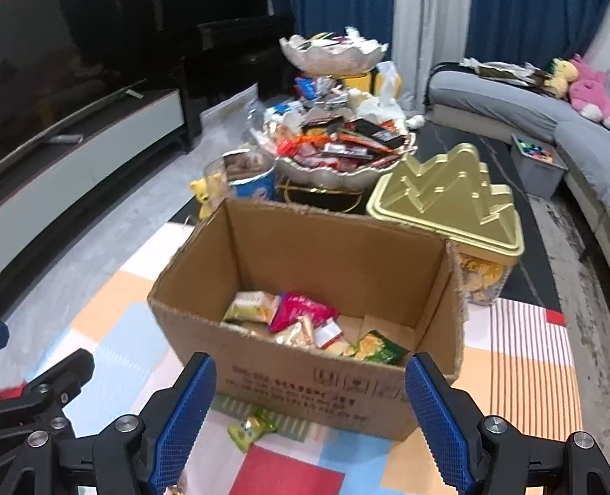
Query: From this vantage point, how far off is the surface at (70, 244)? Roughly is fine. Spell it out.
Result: One thousand one hundred ninety-eight millimetres
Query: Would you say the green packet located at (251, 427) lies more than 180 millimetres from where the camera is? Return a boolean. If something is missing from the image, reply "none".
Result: True
